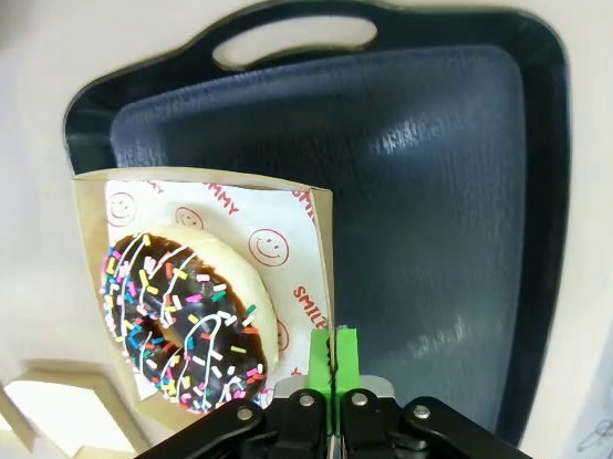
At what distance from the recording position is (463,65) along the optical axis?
19.5cm

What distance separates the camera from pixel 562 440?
32.7 cm

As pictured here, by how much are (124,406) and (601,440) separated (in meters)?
2.507

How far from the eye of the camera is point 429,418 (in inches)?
3.52

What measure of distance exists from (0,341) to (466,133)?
45.7 cm

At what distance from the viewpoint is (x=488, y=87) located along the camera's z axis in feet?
0.649

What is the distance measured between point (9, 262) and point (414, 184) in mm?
323

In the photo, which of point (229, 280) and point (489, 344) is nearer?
point (229, 280)

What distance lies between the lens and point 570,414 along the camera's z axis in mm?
308

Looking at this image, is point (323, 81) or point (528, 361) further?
point (528, 361)

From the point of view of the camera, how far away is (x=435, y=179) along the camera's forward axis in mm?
221

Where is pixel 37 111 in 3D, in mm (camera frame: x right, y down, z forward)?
(-182, -81, 221)

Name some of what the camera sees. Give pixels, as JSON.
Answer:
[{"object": "sprinkled donut", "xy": [187, 317]}]

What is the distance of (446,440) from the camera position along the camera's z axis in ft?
0.267

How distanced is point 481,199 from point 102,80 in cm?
22.8

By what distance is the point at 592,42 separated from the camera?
179mm

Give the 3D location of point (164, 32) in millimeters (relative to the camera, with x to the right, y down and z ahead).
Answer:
(-81, -111, 199)

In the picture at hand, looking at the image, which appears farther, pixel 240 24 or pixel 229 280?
pixel 240 24
